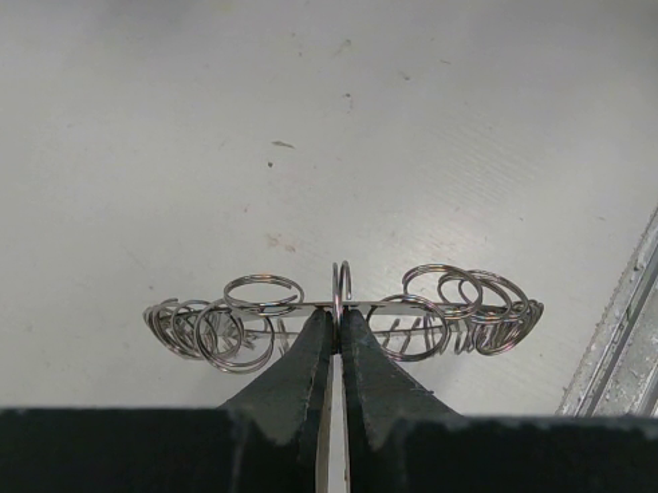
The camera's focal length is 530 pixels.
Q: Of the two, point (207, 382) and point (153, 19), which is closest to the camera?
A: Point (207, 382).
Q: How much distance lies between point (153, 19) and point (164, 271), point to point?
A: ~19.1 cm.
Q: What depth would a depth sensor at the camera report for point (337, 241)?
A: ~33.7 cm.
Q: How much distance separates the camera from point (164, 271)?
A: ~33.8 cm.
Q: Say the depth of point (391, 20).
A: ~37.7 cm.
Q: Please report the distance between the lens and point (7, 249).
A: ~34.8 cm.
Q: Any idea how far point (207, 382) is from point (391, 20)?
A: ~27.8 cm.
